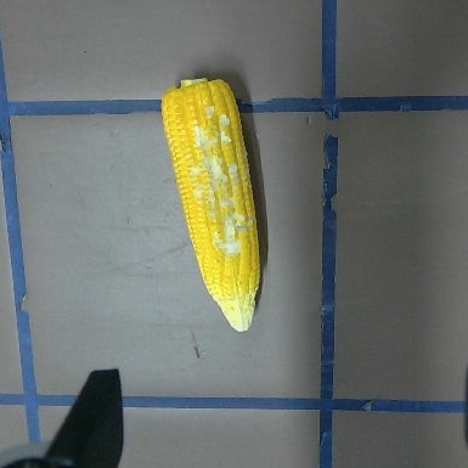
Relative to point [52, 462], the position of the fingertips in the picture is higher.
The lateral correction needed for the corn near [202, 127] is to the left.
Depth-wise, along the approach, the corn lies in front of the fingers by 8 inches.
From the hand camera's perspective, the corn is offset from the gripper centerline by 3 inches up.
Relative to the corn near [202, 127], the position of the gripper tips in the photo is lower.
